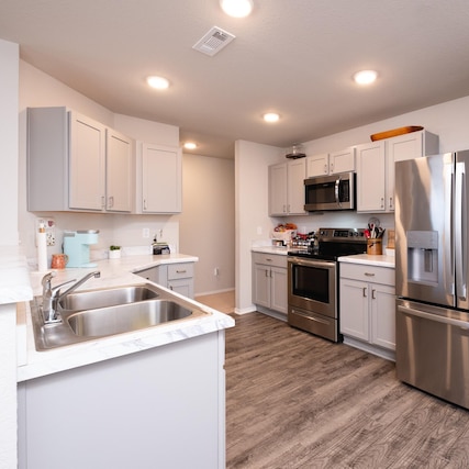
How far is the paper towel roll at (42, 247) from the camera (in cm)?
234.2
